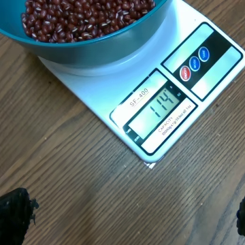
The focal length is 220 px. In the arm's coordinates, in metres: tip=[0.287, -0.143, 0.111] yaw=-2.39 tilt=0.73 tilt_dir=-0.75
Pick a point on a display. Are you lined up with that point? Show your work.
Display: pixel (155, 108)
Spot straight below the gripper: (146, 192)
Error right in the picture ≈ 0.009 m
Error up in the picture ≈ 0.077 m
Picture right, in the arm's axes = (cos(yaw), sin(yaw)) = (cos(-2.39), sin(-2.39)) = (-0.731, -0.683)
Picture up, in the arm's axes = (-sin(yaw), cos(yaw)) = (0.683, -0.731)
Move = error right × picture right + error up × picture up = 0.009 × (-0.731, -0.683) + 0.077 × (0.683, -0.731) = (0.046, -0.062) m
New position = tip + move = (0.287, -0.143) + (0.046, -0.062) = (0.333, -0.205) m
Distance to move = √(0.046² + (-0.062)²) = 0.077 m
Lined up (within 0.02 m)? 0.077 ≥ 0.02, so no
